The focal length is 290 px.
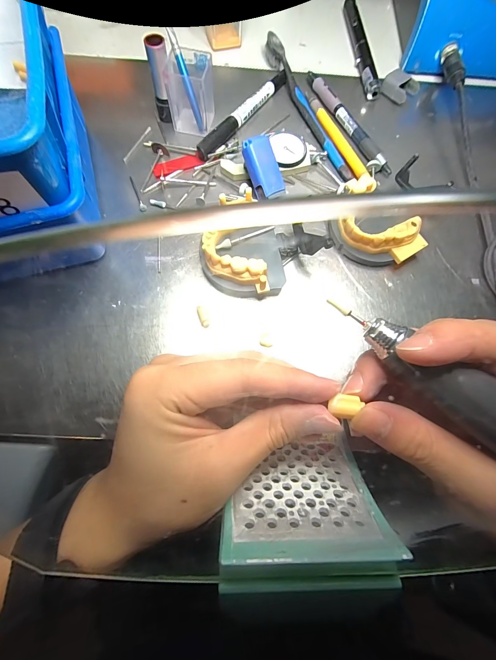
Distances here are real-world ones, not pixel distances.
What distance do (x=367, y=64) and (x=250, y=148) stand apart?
0.195m

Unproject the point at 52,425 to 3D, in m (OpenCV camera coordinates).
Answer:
(-0.129, 0.063, 0.192)

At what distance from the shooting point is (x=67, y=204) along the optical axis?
0.165m

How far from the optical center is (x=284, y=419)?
0.437 ft

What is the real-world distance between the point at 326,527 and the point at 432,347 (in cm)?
9.0

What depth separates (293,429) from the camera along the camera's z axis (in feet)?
0.437

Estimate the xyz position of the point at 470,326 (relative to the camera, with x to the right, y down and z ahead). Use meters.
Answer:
(0.085, -0.001, 0.111)

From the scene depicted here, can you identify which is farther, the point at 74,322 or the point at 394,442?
the point at 74,322

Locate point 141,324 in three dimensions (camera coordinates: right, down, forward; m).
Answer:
(-0.077, -0.004, 0.212)

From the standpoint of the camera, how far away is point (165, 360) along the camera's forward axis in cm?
14.7

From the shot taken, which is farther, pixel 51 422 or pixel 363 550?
pixel 51 422

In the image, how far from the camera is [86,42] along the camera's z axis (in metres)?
0.312

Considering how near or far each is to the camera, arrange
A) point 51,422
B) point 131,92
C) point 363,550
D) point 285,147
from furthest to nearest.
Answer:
point 131,92, point 285,147, point 51,422, point 363,550

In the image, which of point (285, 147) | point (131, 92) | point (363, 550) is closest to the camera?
point (363, 550)

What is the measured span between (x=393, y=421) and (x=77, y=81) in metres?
0.400

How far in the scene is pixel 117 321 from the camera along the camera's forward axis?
0.695ft

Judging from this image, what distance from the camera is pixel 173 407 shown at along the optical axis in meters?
0.121

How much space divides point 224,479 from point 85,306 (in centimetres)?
16.4

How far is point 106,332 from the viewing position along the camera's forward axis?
8.22 inches

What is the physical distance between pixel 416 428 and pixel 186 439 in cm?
10.0

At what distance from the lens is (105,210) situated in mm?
243

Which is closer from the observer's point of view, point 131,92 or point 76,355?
point 76,355

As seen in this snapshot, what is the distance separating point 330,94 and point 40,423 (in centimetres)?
37.3
